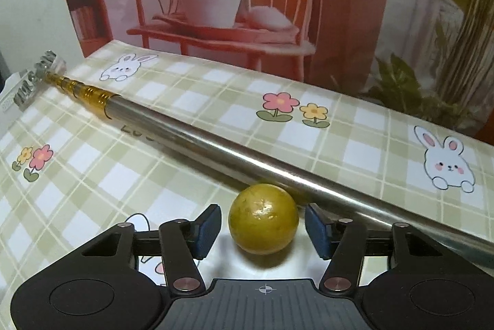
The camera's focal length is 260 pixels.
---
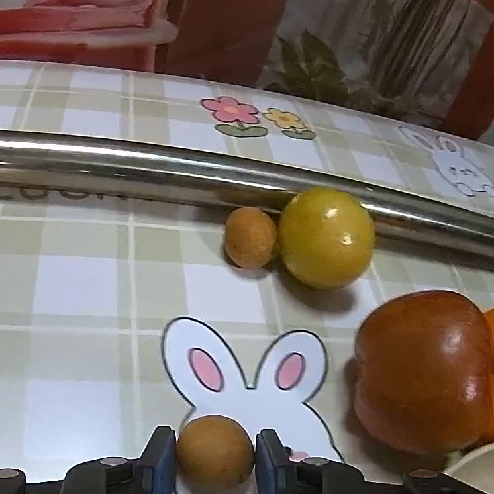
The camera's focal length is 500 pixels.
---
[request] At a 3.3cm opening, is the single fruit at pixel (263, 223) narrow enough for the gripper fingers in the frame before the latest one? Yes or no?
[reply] No
